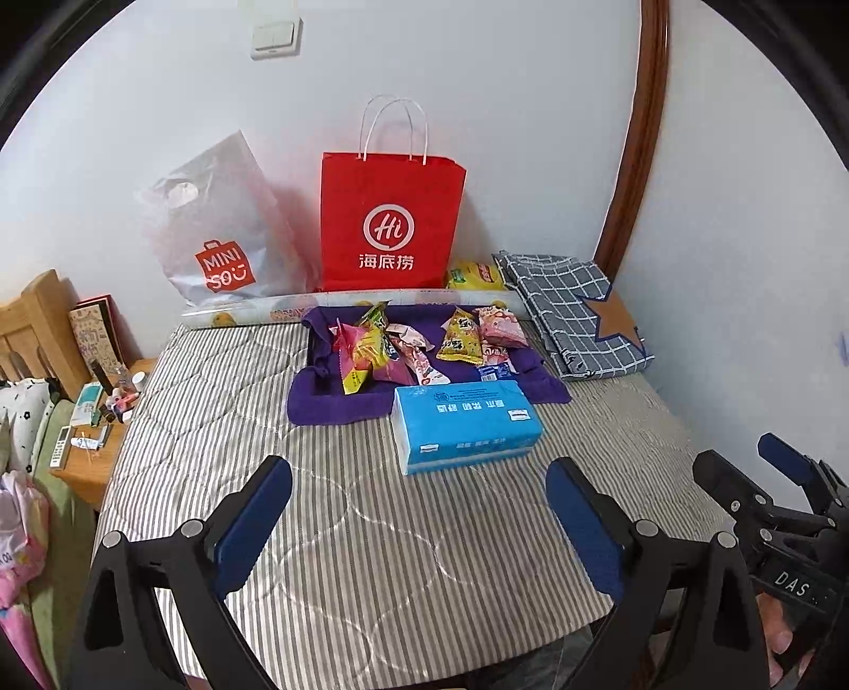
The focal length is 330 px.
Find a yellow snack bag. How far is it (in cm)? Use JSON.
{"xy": [461, 346], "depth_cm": 47.7}
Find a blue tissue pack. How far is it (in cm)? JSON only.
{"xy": [455, 425], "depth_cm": 33.0}
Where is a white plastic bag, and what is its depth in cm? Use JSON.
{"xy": [219, 231], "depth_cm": 39.6}
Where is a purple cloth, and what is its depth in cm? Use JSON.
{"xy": [317, 396], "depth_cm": 36.4}
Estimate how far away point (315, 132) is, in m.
0.45
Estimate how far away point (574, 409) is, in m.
0.45
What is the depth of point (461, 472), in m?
0.35
